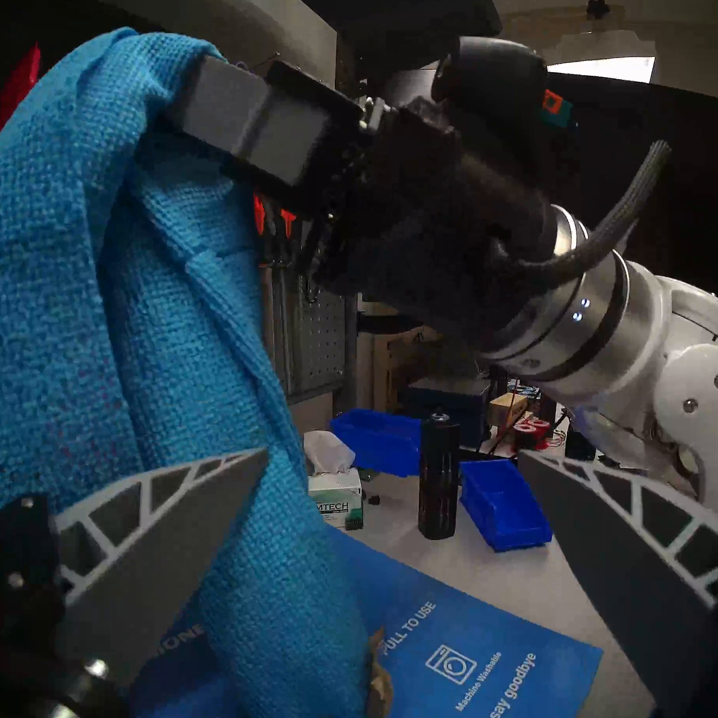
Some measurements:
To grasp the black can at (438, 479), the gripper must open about 7 centimetres.
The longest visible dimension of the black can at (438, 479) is 22 centimetres.
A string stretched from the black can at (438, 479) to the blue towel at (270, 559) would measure 52 centimetres.
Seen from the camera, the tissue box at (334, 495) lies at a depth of 63 centimetres.
